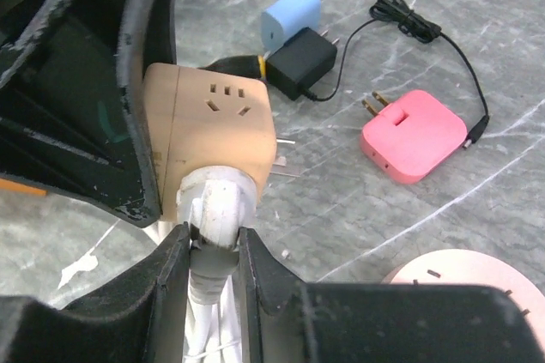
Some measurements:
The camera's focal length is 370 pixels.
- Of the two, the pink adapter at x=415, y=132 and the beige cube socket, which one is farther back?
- the pink adapter
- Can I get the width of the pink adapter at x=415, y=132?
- 67 mm
